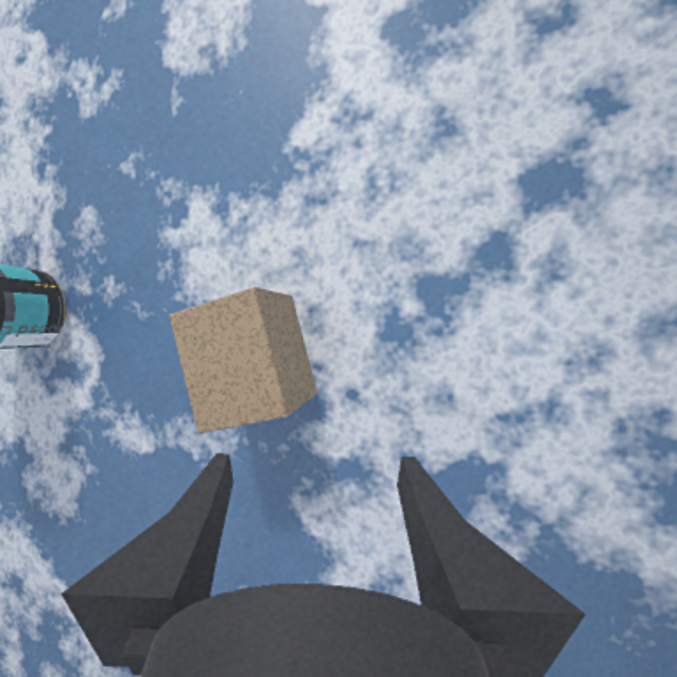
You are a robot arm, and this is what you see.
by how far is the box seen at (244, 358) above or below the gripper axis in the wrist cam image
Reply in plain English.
Estimate: 1.5 cm up.
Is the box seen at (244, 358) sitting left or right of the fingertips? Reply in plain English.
It's left for the box seen at (244, 358).
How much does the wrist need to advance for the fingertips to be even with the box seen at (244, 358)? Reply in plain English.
Approximately 5.7 cm.
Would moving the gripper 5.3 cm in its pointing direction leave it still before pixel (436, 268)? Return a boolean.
true
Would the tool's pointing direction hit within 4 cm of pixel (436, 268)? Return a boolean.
false
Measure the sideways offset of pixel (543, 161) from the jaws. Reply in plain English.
12.3 cm to the right, approximately.
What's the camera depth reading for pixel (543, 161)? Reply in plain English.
It's about 19.3 cm away.
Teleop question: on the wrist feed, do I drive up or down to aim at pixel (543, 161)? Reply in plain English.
Up.
